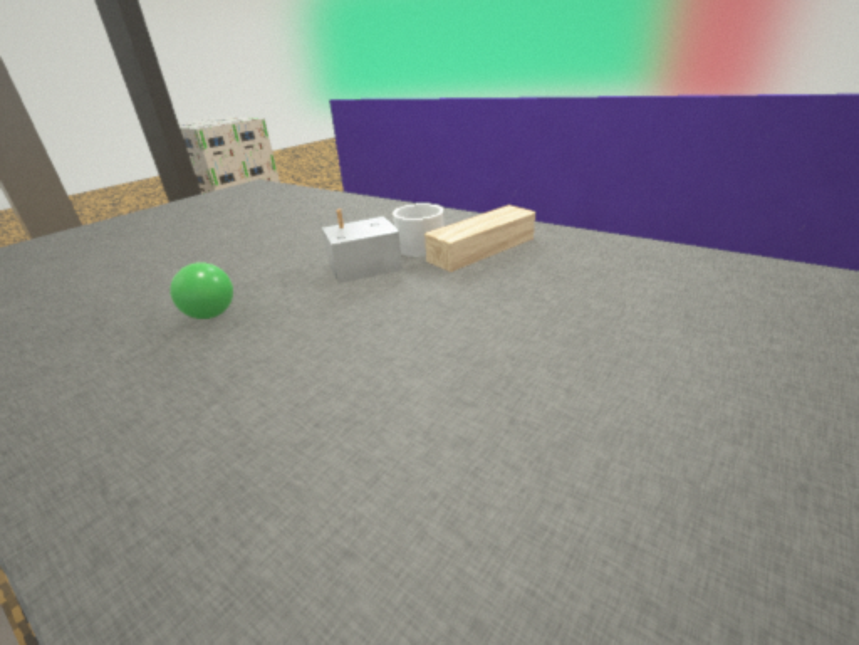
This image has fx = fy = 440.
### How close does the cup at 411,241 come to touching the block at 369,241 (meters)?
~0.013 m

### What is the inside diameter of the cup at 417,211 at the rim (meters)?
~0.058 m

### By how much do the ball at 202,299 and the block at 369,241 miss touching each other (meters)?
~0.109 m

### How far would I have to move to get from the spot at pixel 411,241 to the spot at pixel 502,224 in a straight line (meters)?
~0.114 m

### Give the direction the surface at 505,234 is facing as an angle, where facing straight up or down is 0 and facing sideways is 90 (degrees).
~89°

